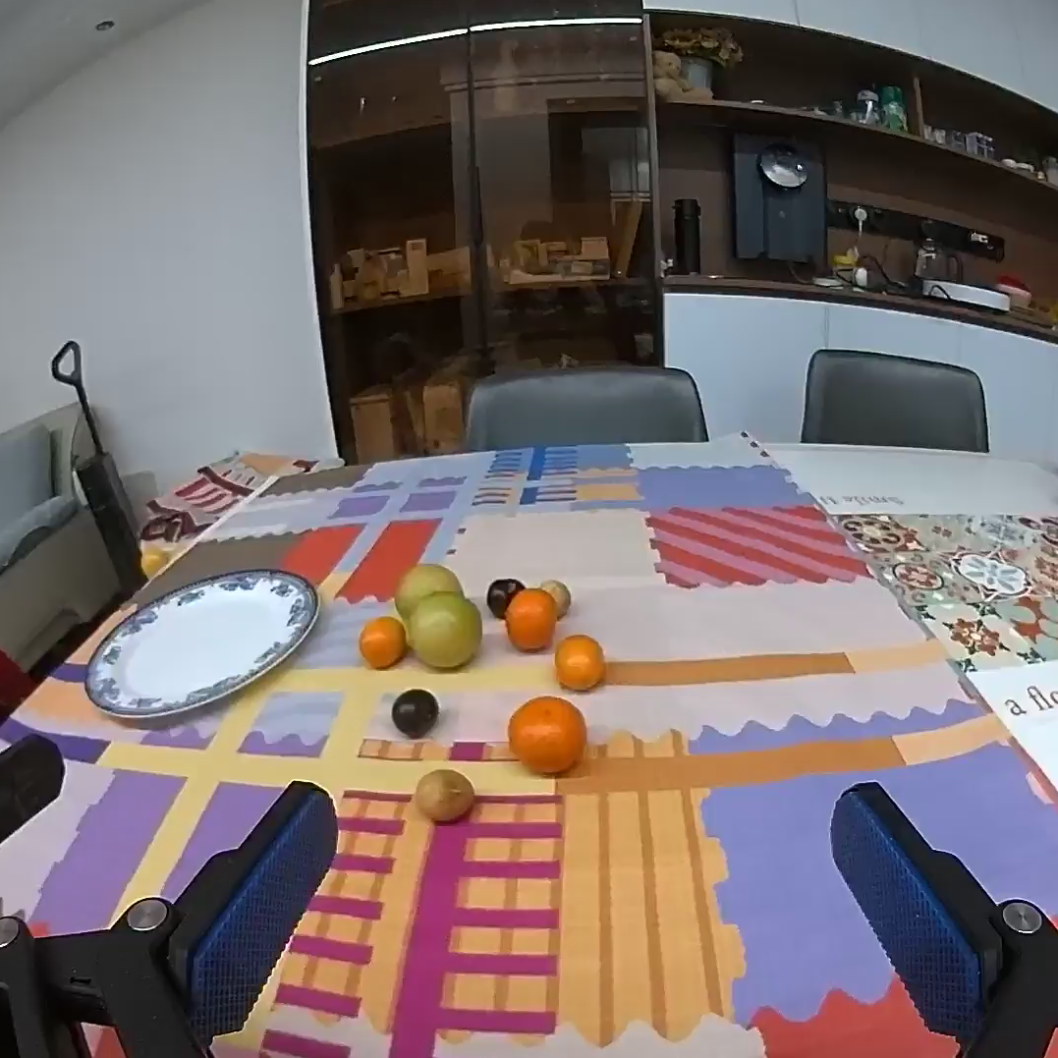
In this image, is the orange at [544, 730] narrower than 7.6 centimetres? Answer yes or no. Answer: Yes.
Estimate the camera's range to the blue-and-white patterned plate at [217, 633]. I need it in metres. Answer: The blue-and-white patterned plate at [217, 633] sits about 0.436 metres away.
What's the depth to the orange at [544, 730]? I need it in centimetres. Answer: That's 29.6 centimetres.
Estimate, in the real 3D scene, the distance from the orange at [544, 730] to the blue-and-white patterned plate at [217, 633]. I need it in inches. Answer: approx 12.6 inches
